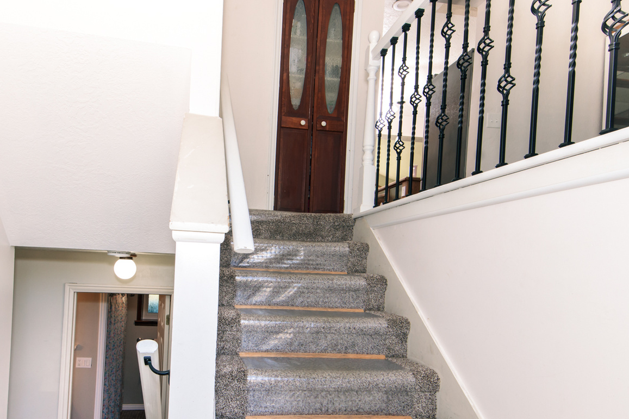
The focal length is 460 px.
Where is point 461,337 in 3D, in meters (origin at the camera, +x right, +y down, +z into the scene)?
(0.53, 0.48, 1.73)

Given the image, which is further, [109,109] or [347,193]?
[347,193]

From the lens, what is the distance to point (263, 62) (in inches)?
143

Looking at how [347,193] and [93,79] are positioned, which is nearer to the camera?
[93,79]

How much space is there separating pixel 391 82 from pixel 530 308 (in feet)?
6.13

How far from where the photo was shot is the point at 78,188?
2.17 meters

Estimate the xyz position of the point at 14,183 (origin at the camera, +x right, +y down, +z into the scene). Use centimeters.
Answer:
(-144, -12, 206)

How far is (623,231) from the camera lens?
1.18m

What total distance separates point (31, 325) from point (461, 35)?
426 centimetres

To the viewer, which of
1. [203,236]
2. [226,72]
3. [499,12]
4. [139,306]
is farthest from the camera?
[139,306]

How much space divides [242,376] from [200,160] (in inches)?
32.3

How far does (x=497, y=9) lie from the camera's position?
4145 millimetres

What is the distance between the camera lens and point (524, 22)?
402cm

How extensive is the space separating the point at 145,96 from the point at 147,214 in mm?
773

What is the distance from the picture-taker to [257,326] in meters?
1.95

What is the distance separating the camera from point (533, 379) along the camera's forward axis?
4.50 ft

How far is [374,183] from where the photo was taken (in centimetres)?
282

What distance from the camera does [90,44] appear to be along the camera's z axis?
1644 millimetres

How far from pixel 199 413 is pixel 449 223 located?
120 cm

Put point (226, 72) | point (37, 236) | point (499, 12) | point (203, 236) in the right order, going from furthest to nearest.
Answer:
point (499, 12), point (226, 72), point (37, 236), point (203, 236)

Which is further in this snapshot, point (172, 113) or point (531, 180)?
point (172, 113)

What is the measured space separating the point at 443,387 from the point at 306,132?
2.42 meters

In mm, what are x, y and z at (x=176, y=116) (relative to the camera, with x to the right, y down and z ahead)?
(-601, -388, 1959)
